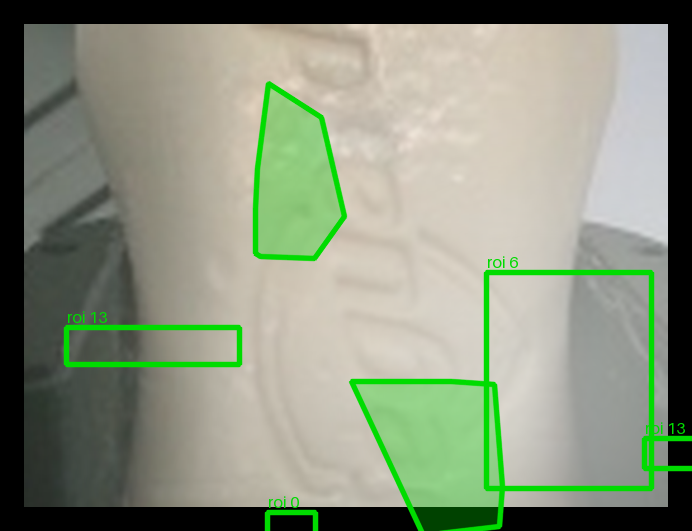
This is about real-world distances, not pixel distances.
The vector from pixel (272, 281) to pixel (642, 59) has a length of 5.7 inches.
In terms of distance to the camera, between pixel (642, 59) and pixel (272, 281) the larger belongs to pixel (642, 59).
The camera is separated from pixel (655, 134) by 8.0 inches.
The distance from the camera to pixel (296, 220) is 3.3 inches.
